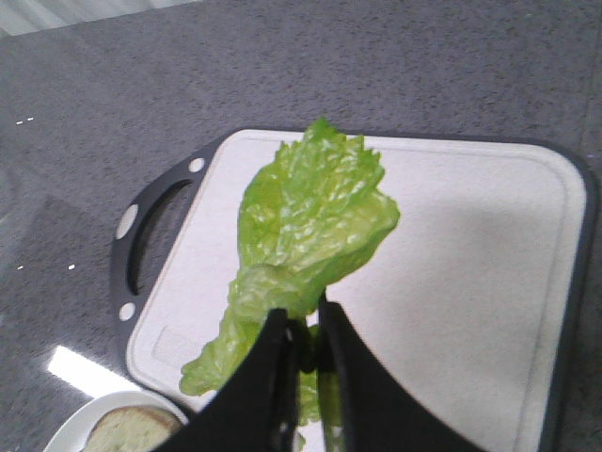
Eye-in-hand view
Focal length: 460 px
closer: pixel <134, 387> or pixel <514, 319>:
pixel <514, 319>
more remote of pixel <535, 412> and pixel <68, 327>:
pixel <68, 327>
point-to-point distance pixel <388, 277>–pixel <134, 387>:
220 mm
